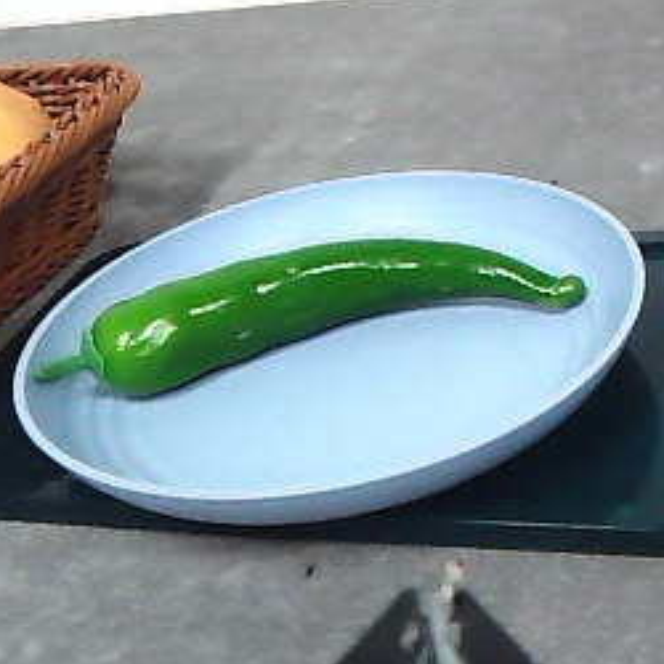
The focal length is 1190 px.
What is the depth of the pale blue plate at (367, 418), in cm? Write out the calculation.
True size ~ 19.1 cm
Edge pixels: (22, 427), (643, 271)
Apparent size = sqrt((643 - 22)**2 + (427 - 271)**2) = 640 px
Depth = focal length * true size / apparent size = 1190 * 19.1 / 640 = 35.5 cm
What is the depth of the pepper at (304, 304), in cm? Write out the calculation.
True size ~ 14.5 cm
Edge pixels: (80, 352), (517, 260)
Apparent size = sqrt((517 - 80)**2 + (352 - 260)**2) = 447 px
Depth = focal length * true size / apparent size = 1190 * 14.5 / 447 = 38.6 cm
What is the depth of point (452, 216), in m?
0.440
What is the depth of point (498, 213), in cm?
43.2
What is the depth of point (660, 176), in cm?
48.6
